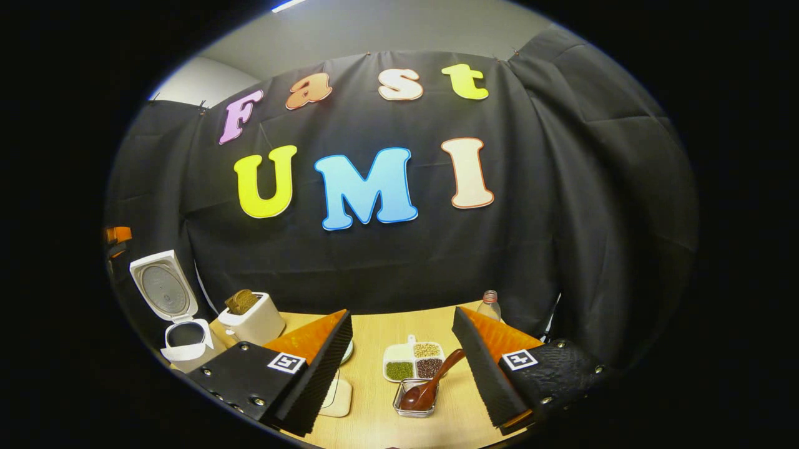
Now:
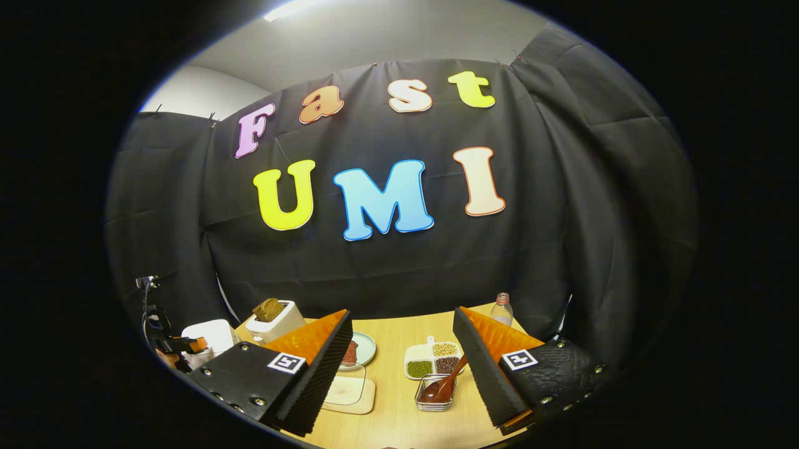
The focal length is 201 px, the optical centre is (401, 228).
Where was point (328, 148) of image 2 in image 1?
[312, 134]
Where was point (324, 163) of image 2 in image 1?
[307, 148]
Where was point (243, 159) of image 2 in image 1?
[226, 145]
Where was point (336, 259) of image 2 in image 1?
[314, 249]
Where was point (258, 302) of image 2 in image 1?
[231, 294]
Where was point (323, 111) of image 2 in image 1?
[310, 97]
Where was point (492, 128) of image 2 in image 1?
[484, 120]
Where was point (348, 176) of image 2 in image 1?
[330, 163]
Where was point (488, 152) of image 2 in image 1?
[478, 143]
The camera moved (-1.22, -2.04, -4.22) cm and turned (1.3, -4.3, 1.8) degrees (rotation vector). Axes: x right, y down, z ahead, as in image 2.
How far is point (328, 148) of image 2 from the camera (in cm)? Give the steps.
In image 1: (312, 134)
Lens distortion: too large to triangulate
Depth by eye ≈ 73.2 cm
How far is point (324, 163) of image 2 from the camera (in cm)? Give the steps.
In image 1: (307, 148)
Lens distortion: too large to triangulate
Depth by eye ≈ 73.5 cm
